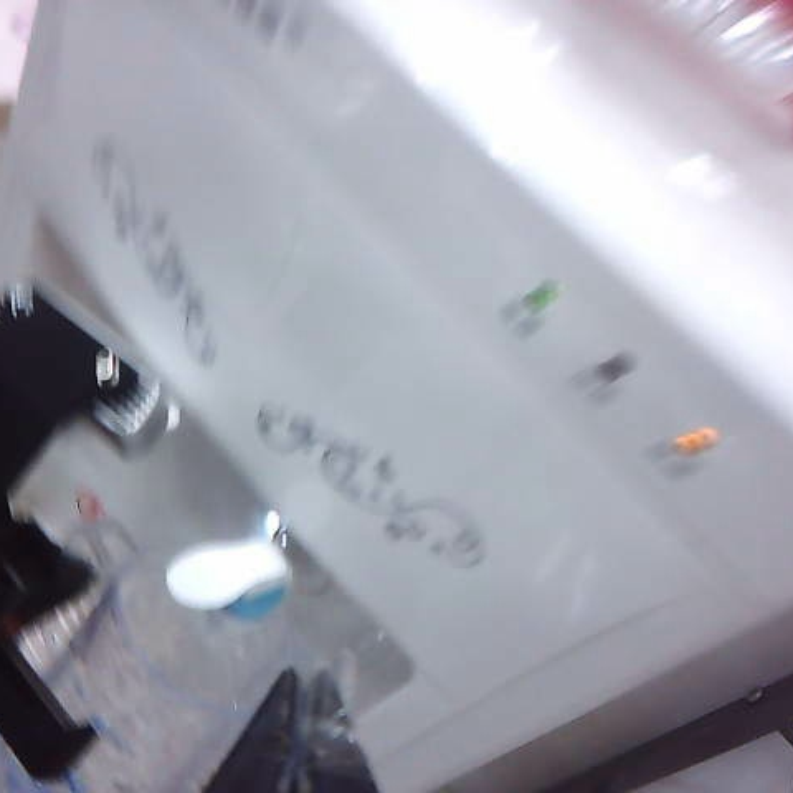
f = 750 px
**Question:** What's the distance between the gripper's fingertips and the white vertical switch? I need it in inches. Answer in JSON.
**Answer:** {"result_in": 6}

